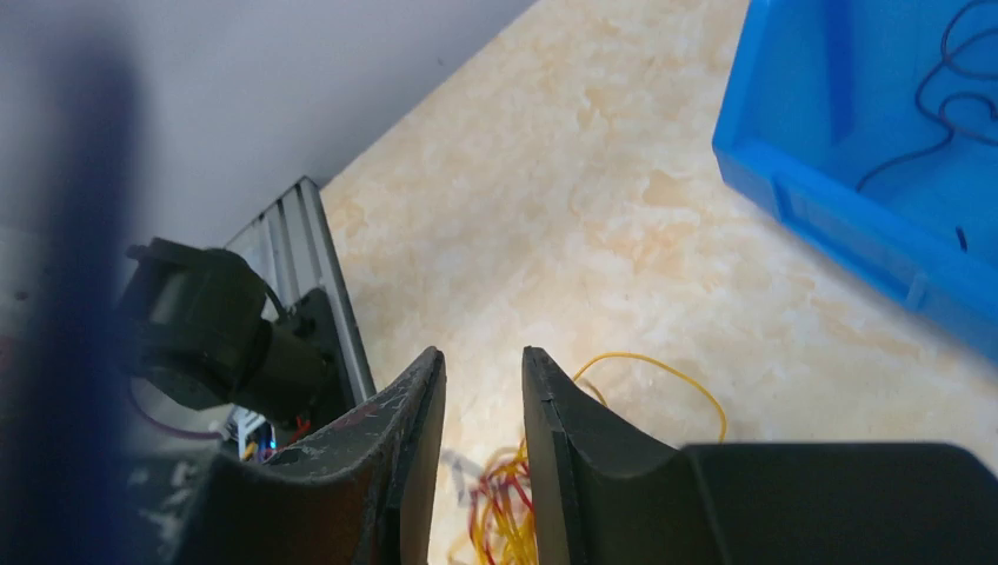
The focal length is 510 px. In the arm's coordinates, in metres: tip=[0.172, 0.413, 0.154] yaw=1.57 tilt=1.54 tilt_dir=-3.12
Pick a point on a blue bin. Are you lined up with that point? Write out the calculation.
Blue bin: pixel (857, 132)
Going straight down, the gripper lands at: (633, 485)
Error right in the picture ≈ 0.156 m
Error up in the picture ≈ 0.158 m
Picture right, in the arm's axes = (cos(yaw), sin(yaw)) = (cos(1.57), sin(1.57)) = (0.001, 1.000)
Picture up, in the arm's axes = (-sin(yaw), cos(yaw)) = (-1.000, 0.001)
Move = error right · picture right + error up · picture up = 0.156 · (0.001, 1.000) + 0.158 · (-1.000, 0.001) = (-0.158, 0.156) m
New position = tip + move = (0.172, 0.413) + (-0.158, 0.156) = (0.014, 0.569) m
Length of the move = √((-0.158)² + 0.156²) = 0.222 m
Lined up (within 0.02 m)? 0.222 ≥ 0.02, so no
